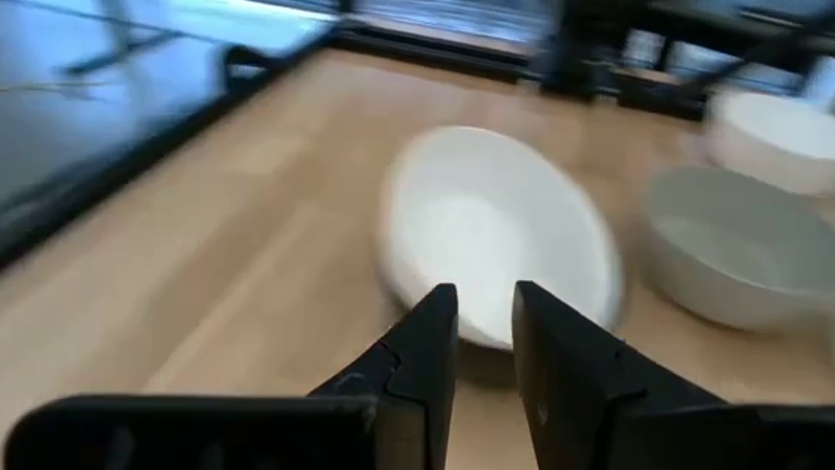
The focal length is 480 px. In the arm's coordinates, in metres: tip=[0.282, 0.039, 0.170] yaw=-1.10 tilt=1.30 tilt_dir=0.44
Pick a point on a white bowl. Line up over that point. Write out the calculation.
White bowl: pixel (493, 223)
Where the gripper would land: below the image
Offset right in the image ≈ 0.039 m
Offset up in the image ≈ 0.187 m
Image right, in the arm's axes = (cos(yaw), sin(yaw)) = (cos(-1.10), sin(-1.10)) = (0.454, -0.891)
Image up, in the arm's axes = (-sin(yaw), cos(yaw)) = (0.891, 0.454)
Move = offset right * image right + offset up * image up = 0.039 * (0.454, -0.891) + 0.187 * (0.891, 0.454) = (0.184, 0.050) m
New position = tip + move = (0.282, 0.039) + (0.184, 0.050) = (0.466, 0.089) m
Length of the move = sqrt(0.184^2 + 0.050^2) = 0.191 m
Lined up before moving (within 0.02 m)? 0.191 >= 0.02, so no
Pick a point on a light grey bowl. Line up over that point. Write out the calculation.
Light grey bowl: pixel (751, 260)
Where the gripper would land: below the image
Offset right in the image ≈ 0.283 m
Offset up in the image ≈ 0.242 m
Image right, in the arm's axes = (cos(yaw), sin(yaw)) = (cos(-1.10), sin(-1.10)) = (0.454, -0.891)
Image up, in the arm's axes = (-sin(yaw), cos(yaw)) = (0.891, 0.454)
Move = offset right * image right + offset up * image up = 0.283 * (0.454, -0.891) + 0.242 * (0.891, 0.454) = (0.344, -0.142) m
New position = tip + move = (0.282, 0.039) + (0.344, -0.142) = (0.626, -0.103) m
Length of the move = sqrt(0.344^2 + (-0.142)^2) = 0.372 m
Lined up before moving (within 0.02 m)? 0.372 >= 0.02, so no
